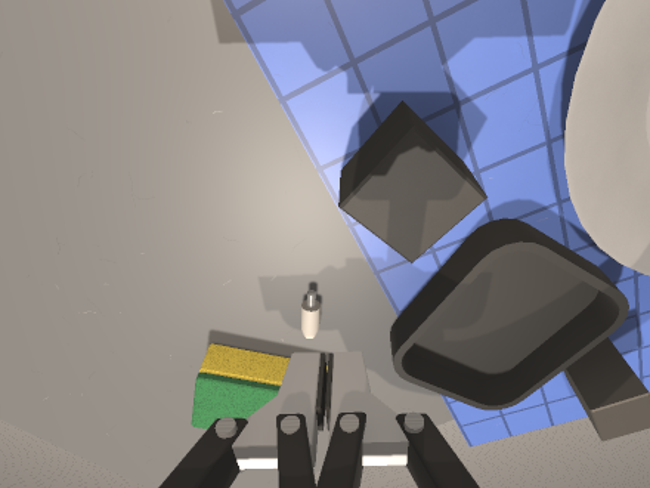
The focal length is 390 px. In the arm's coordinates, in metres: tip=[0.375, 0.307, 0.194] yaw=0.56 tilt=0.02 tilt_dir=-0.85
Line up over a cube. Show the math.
Cube: at (408, 185)
Going straight down, the gripper lands at: (338, 197)
Offset right in the picture: about 0.030 m
Offset up in the picture: about 0.026 m
Picture right, in the arm's axes = (cos(yaw), sin(yaw)) = (cos(0.56), sin(0.56)) = (0.847, 0.531)
Picture up, in the arm's axes = (-sin(yaw), cos(yaw)) = (-0.531, 0.847)
Move = offset right * picture right + offset up * picture up = 0.030 * (0.847, 0.531) + 0.026 * (-0.531, 0.847) = (0.012, 0.038) m
Target = tip + move = (0.375, 0.307) + (0.012, 0.038) = (0.387, 0.345) m
Length of the move = sqrt(0.012^2 + 0.038^2) = 0.040 m
Lined up to begin with (within 0.02 m)? 0.040 >= 0.02, so no
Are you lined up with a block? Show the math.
Block: at (610, 392)
Going straight down, the gripper lands at: (338, 197)
Offset right in the picture: about 0.165 m
Offset up in the picture: about -0.114 m
Picture right, in the arm's axes = (cos(yaw), sin(yaw)) = (cos(0.56), sin(0.56)) = (0.847, 0.531)
Picture up, in the arm's axes = (-sin(yaw), cos(yaw)) = (-0.531, 0.847)
Move = offset right * picture right + offset up * picture up = 0.165 * (0.847, 0.531) + (-0.114) * (-0.531, 0.847) = (0.200, -0.009) m
Target = tip + move = (0.375, 0.307) + (0.200, -0.009) = (0.575, 0.298) m
Length of the move = sqrt(0.200^2 + (-0.009)^2) = 0.200 m
Lined up (within 0.02 m)? 0.200 >= 0.02, so no
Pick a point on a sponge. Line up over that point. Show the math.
Sponge: at (235, 383)
Going straight down, the gripper lands at: (338, 197)
Offset right in the picture: about -0.072 m
Offset up in the picture: about -0.114 m
Picture right, in the arm's axes = (cos(yaw), sin(yaw)) = (cos(0.56), sin(0.56)) = (0.847, 0.531)
Picture up, in the arm's axes = (-sin(yaw), cos(yaw)) = (-0.531, 0.847)
Move = offset right * picture right + offset up * picture up = -0.072 * (0.847, 0.531) + (-0.114) * (-0.531, 0.847) = (0.000, -0.135) m
Target = tip + move = (0.375, 0.307) + (0.000, -0.135) = (0.375, 0.172) m
Length of the move = sqrt(0.000^2 + (-0.135)^2) = 0.135 m
Lined up to begin with (within 0.02 m)? 0.135 >= 0.02, so no
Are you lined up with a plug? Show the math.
Plug: at (310, 315)
Going straight down, the gripper lands at: (338, 197)
Offset right in the picture: about -0.021 m
Offset up in the picture: about -0.074 m
Picture right, in the arm's axes = (cos(yaw), sin(yaw)) = (cos(0.56), sin(0.56)) = (0.847, 0.531)
Picture up, in the arm's axes = (-sin(yaw), cos(yaw)) = (-0.531, 0.847)
Move = offset right * picture right + offset up * picture up = -0.021 * (0.847, 0.531) + (-0.074) * (-0.531, 0.847) = (0.022, -0.074) m
Target = tip + move = (0.375, 0.307) + (0.022, -0.074) = (0.397, 0.233) m
Length of the move = sqrt(0.022^2 + (-0.074)^2) = 0.077 m
Lined up (within 0.02 m)? 0.077 >= 0.02, so no
